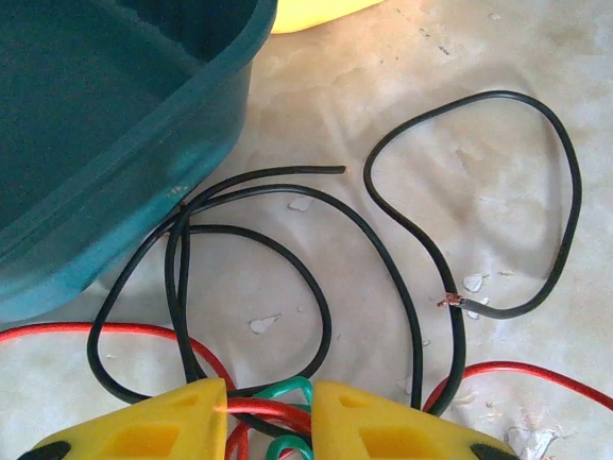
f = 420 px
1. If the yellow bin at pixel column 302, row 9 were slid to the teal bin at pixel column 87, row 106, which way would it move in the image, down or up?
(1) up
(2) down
2
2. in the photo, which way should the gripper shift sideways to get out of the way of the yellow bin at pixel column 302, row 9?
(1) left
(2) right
1
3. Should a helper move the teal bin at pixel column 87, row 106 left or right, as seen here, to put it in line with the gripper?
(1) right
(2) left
1
